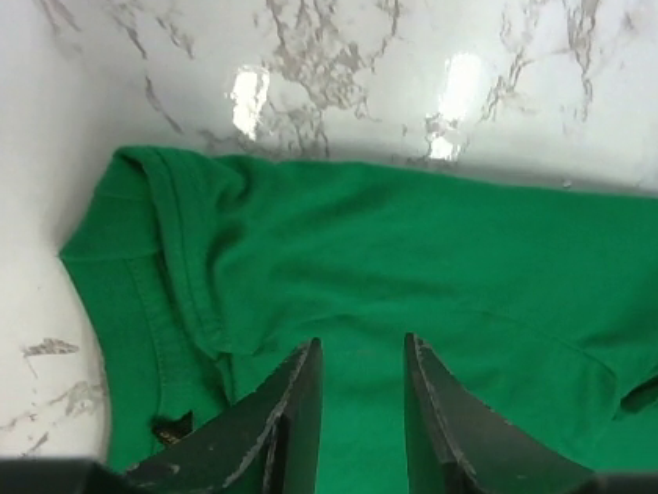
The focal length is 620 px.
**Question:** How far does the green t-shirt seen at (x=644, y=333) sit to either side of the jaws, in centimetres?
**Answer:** Just about 13.7 cm right.

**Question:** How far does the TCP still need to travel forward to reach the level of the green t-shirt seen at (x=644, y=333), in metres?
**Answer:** Still 0.087 m.

